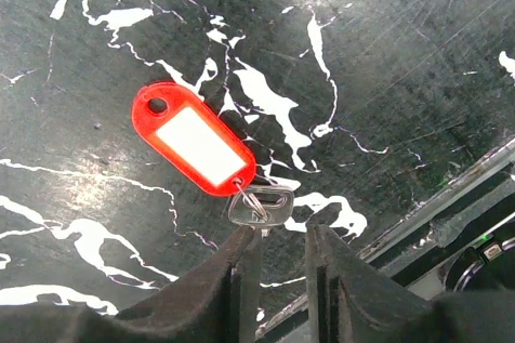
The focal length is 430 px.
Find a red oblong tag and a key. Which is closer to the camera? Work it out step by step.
Red oblong tag: at (197, 141), depth ≈ 14.1 cm
Key: at (262, 205), depth ≈ 16.4 cm
Compare the depths: 14.1 < 16.4
Answer: red oblong tag
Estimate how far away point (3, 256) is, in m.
0.159
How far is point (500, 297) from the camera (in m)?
0.034
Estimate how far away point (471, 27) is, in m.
0.136
